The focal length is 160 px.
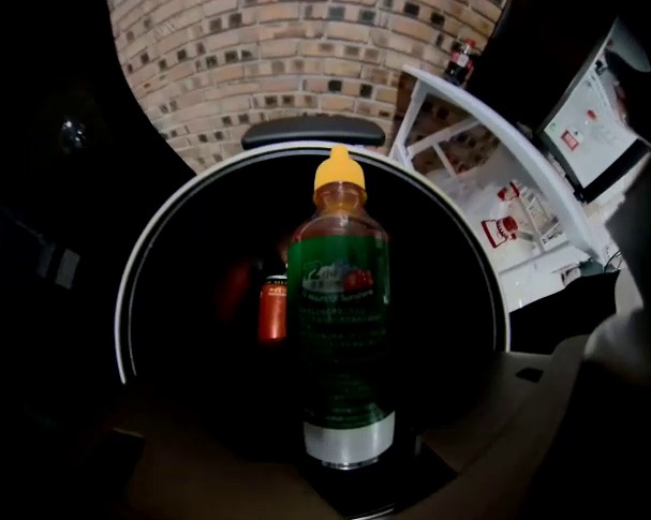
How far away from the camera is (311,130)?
0.703 feet

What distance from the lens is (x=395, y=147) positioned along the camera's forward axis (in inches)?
19.17

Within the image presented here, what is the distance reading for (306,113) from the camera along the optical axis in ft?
1.463

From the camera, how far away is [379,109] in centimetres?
40.9

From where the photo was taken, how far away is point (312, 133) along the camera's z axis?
0.710 feet

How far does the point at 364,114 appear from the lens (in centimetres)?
43.2

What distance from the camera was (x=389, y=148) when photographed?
1.762 ft

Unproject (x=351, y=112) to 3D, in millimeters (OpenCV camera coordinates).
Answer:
(79, -503, 431)

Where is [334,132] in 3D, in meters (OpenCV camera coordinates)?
(0.011, -0.202, 0.216)

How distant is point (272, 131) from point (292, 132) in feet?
0.107

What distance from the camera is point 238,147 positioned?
568 mm
